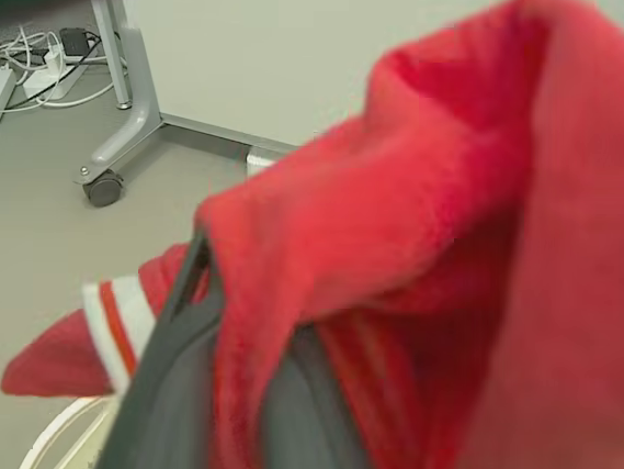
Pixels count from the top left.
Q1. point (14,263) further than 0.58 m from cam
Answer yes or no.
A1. Yes.

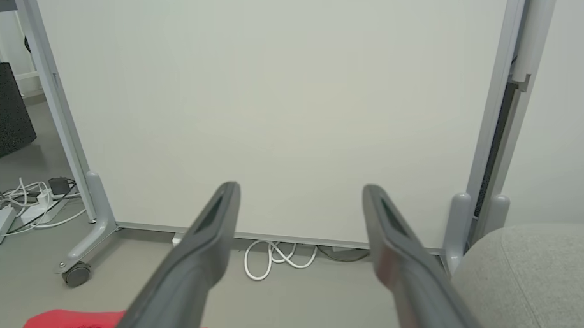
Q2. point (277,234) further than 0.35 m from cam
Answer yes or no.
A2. Yes.

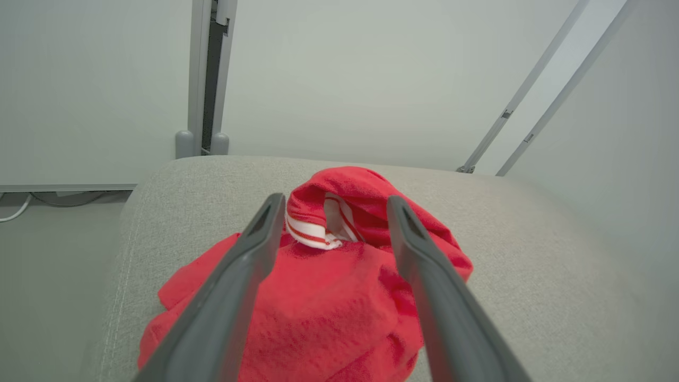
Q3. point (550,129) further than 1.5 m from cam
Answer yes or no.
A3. No.

